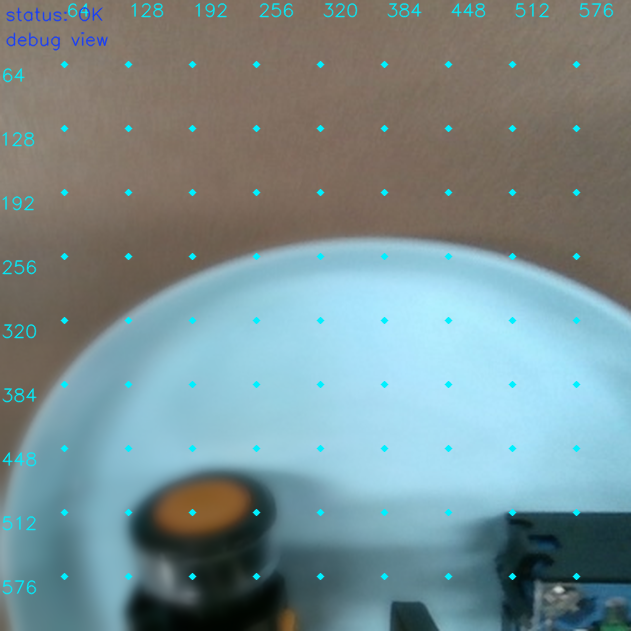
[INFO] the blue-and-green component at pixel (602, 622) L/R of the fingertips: right
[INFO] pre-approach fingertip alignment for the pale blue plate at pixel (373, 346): 4 cm right and 7 cm up
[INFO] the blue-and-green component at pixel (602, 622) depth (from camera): 14 cm
